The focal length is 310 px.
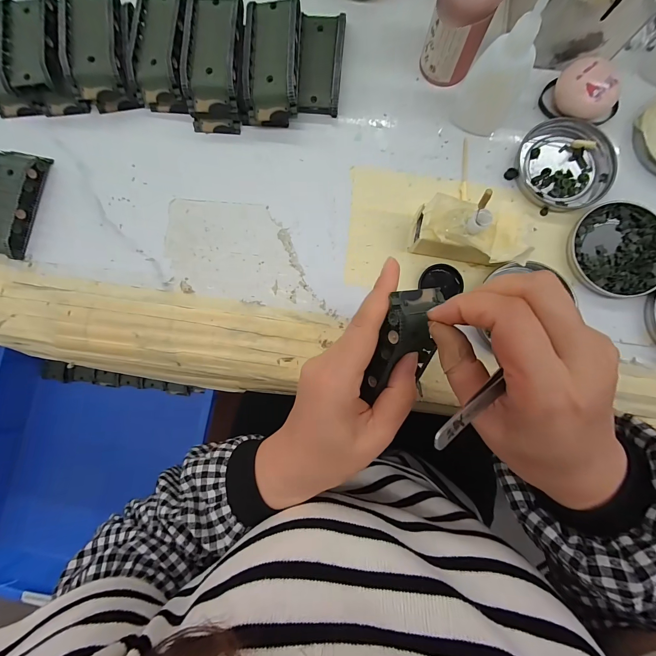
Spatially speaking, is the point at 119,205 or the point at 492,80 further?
the point at 119,205

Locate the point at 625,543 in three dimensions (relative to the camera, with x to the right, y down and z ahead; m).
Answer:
(0.154, 0.112, 0.161)

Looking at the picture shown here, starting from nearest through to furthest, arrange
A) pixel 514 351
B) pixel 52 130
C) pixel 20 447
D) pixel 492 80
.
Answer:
1. pixel 514 351
2. pixel 492 80
3. pixel 52 130
4. pixel 20 447

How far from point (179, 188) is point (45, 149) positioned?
0.455ft

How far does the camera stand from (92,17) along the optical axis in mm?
273

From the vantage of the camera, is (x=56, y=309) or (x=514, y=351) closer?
(x=514, y=351)

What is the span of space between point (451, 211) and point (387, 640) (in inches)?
10.42

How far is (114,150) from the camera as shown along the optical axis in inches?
11.35

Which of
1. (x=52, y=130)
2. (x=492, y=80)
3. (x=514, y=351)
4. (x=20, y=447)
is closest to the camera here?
(x=514, y=351)

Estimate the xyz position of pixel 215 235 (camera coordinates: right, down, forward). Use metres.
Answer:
(-0.101, -0.083, 0.278)

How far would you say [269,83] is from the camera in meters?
0.262

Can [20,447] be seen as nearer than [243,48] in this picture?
No

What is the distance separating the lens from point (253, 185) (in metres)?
0.281

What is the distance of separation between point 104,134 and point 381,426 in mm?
358

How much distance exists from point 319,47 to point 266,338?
0.263 m

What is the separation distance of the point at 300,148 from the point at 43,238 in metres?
0.252

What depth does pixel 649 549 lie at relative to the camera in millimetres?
152

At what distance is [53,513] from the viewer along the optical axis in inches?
22.45

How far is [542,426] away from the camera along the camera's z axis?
0.133 meters

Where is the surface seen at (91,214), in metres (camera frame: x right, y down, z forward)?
(-0.217, -0.104, 0.282)

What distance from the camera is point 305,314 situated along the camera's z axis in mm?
267

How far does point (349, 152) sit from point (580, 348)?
0.790 ft

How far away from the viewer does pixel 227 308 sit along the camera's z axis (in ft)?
0.872
